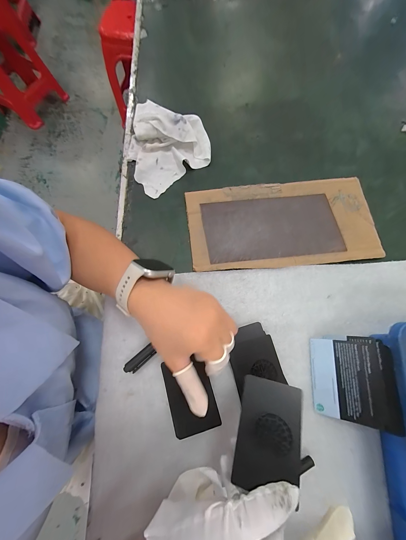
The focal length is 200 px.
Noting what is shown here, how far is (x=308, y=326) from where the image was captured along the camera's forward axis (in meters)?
0.273

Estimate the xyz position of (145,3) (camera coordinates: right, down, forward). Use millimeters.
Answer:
(-120, -556, 423)

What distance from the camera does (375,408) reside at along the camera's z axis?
0.217 metres

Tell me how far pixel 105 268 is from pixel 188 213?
0.148m

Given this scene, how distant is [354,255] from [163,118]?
1.179 ft

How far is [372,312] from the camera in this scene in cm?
27.4

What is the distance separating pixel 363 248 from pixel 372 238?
0.021m

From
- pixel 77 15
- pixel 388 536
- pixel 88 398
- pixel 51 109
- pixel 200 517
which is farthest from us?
pixel 77 15

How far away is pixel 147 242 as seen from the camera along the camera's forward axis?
31.0 centimetres

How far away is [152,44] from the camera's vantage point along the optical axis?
1.294 ft

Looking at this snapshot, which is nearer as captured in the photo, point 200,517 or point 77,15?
point 200,517

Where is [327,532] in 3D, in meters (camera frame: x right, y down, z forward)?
(0.089, 0.188, 0.146)

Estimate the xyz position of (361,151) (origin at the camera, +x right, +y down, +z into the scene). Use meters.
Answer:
(0.262, -0.197, 0.337)

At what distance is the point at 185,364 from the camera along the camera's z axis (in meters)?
0.197

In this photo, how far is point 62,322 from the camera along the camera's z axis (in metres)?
0.238

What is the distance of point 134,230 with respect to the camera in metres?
0.315

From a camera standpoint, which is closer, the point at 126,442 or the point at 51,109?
the point at 126,442

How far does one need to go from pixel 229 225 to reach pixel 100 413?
0.974 ft

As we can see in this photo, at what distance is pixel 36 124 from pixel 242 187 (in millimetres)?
1594

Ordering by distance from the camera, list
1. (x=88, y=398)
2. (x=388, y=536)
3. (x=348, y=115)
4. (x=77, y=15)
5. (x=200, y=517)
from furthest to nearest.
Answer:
(x=77, y=15)
(x=348, y=115)
(x=88, y=398)
(x=388, y=536)
(x=200, y=517)

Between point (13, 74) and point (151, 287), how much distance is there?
1.902 metres

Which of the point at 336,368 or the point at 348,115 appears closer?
the point at 336,368

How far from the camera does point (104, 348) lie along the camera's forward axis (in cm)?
27.0
